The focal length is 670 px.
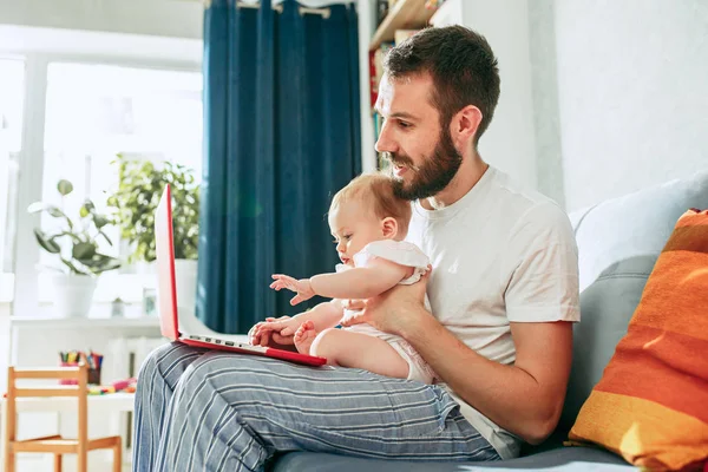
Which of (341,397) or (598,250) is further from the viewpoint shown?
(598,250)

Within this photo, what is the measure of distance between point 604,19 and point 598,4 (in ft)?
0.20

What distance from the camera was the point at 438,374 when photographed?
3.73 ft

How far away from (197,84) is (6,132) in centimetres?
98

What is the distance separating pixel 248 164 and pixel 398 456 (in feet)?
7.66

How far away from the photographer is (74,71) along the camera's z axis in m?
3.49

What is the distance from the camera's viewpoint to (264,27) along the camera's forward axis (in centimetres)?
323

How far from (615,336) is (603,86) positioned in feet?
3.10

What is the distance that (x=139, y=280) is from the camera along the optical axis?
336 centimetres

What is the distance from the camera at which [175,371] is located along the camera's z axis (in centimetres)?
115

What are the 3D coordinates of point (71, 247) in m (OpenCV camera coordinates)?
(-1.36, 0.05, 3.23)

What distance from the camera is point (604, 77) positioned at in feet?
5.88

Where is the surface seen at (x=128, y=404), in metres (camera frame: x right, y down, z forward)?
(-0.80, 0.60, 2.38)

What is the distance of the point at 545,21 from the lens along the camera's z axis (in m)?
2.11

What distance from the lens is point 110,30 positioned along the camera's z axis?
10.7 ft

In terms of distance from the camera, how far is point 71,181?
336cm

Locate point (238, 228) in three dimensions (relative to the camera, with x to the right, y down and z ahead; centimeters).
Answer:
(-53, -4, 310)

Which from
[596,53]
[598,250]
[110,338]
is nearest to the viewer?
[598,250]

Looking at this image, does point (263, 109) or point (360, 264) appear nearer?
point (360, 264)

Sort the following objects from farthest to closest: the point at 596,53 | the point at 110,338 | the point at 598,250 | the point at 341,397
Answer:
1. the point at 110,338
2. the point at 596,53
3. the point at 598,250
4. the point at 341,397

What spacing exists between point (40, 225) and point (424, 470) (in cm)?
292

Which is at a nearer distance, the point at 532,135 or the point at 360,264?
the point at 360,264

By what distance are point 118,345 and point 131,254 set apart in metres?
0.48
